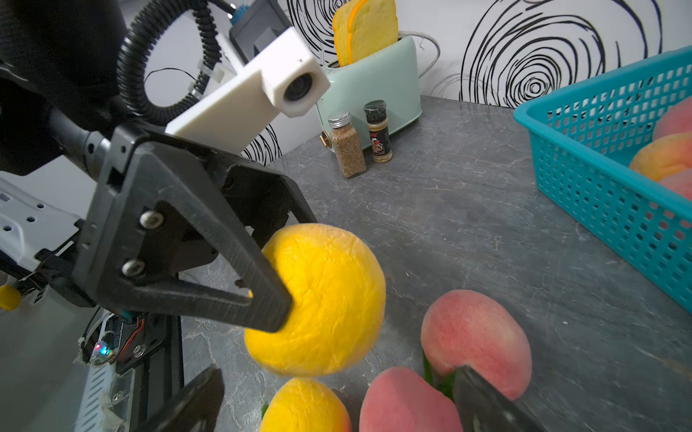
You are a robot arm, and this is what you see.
(1) Give the depth of pixel column 620, row 39 relative to the camera. Answer in millimetres. Tell me briefly.
Solution: Looks like 378mm.
(2) distance from camera to pixel column 82, row 240? Answer in millimetres. Tell me briefly.
Solution: Somewhere near 96mm.
(3) Is pixel column 119, row 147 set back farther from the camera than pixel column 542, row 246? True or false?
Solution: False
(4) How much distance separates the camera from pixel column 309, row 135? Answer in millimetres. Tell me briefly.
Solution: Roughly 760mm from the viewpoint.
(5) Estimate the distance between the camera and pixel column 347, row 284. Answer in millimetres. Tell me briefly.
Solution: Maybe 99mm.
